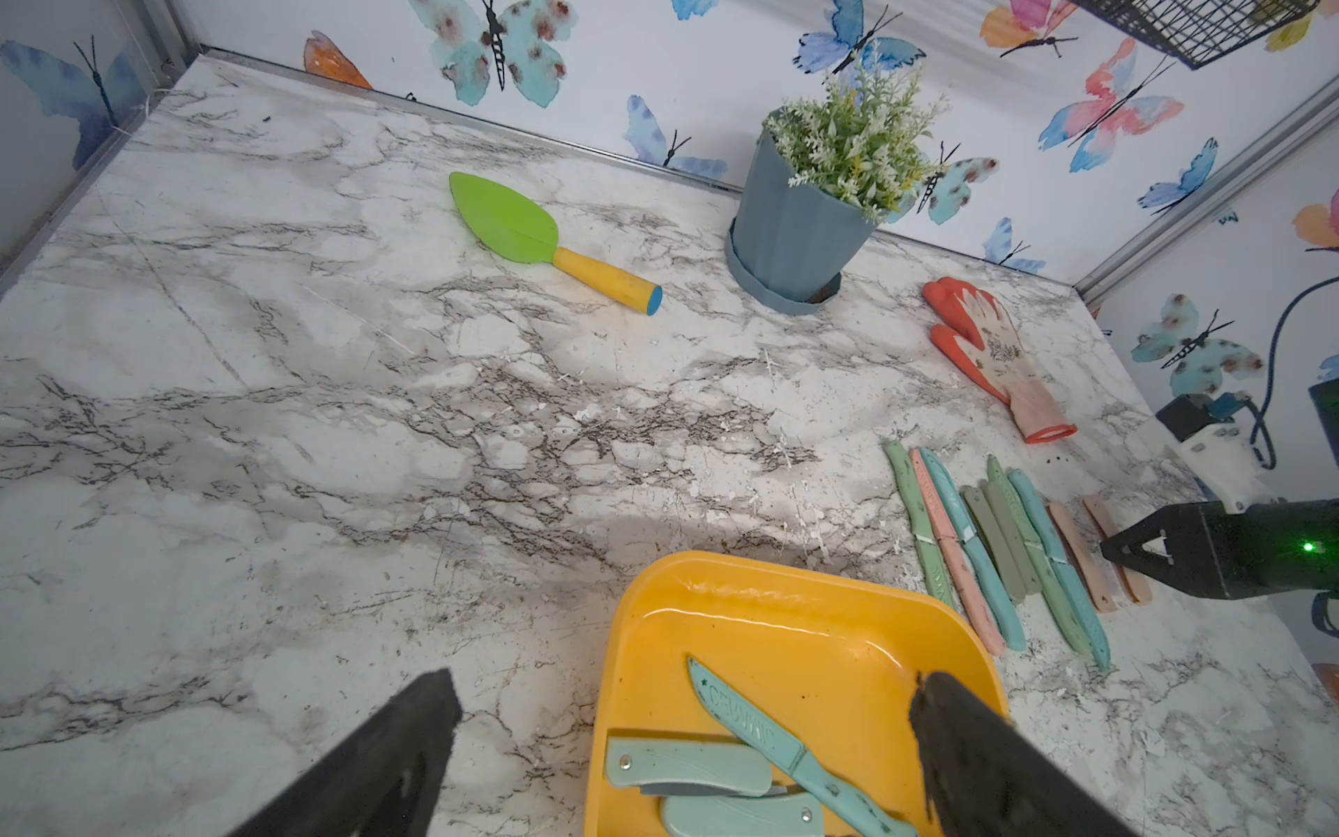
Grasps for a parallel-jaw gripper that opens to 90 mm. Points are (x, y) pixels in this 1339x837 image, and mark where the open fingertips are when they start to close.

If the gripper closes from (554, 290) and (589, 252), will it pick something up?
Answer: Yes

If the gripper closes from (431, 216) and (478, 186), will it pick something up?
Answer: No

